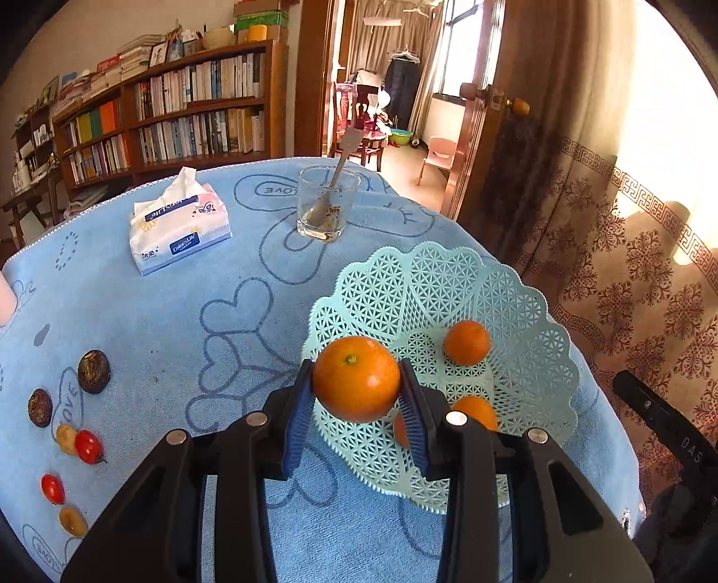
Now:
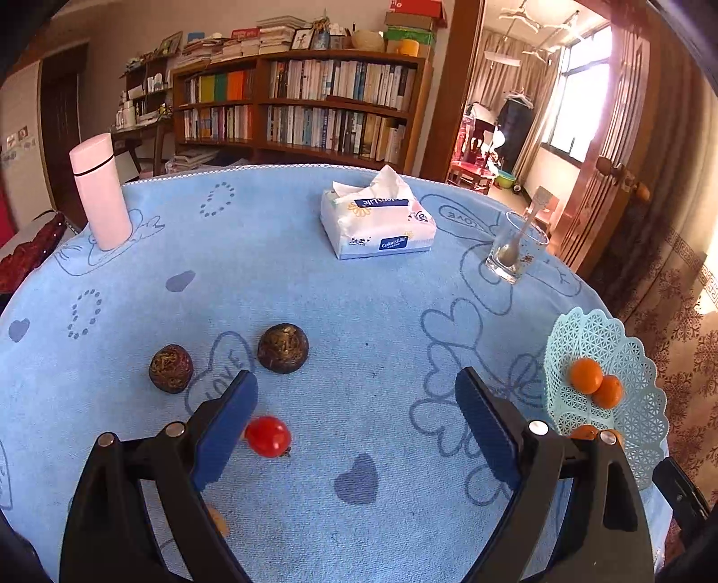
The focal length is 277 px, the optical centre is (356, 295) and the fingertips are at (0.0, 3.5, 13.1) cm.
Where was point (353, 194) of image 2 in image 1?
[145, 210]
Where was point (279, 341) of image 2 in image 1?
[83, 366]
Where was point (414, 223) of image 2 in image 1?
[200, 217]
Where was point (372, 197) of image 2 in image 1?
[161, 206]
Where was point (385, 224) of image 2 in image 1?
[171, 229]
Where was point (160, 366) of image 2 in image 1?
[30, 407]
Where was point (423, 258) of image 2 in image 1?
[222, 247]
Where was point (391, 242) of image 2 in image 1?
[181, 244]
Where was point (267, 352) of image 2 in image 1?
[80, 378]
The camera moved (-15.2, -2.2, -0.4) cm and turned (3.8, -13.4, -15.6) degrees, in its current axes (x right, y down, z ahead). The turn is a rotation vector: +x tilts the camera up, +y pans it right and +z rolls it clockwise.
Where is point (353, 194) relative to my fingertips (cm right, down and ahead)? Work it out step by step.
Match in image 1: (145, 210)
Lens distortion: too large to triangulate
Estimated depth ~ 30.8 cm
Right of the camera ~ -0.3 cm
Down from the camera ~ -11.9 cm
From the fingertips = (right, down, depth) - fingertips = (-0.3, -11.9, 30.8) - (0.0, 3.5, 13.1) = (-0.3, -15.4, 17.7) cm
Would the fingertips close on that exact spot? no
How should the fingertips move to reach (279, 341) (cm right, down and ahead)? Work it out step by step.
Match in image 1: (83, 366)
Lens distortion: too large to triangulate
Estimated depth ~ 20.1 cm
Right of the camera ~ -5.8 cm
Down from the camera ~ 3.4 cm
From the fingertips = (right, down, depth) - fingertips = (-5.8, 3.4, 20.1) - (0.0, 3.5, 13.1) = (-5.8, -0.1, 7.0) cm
Would the fingertips close on that exact spot? no
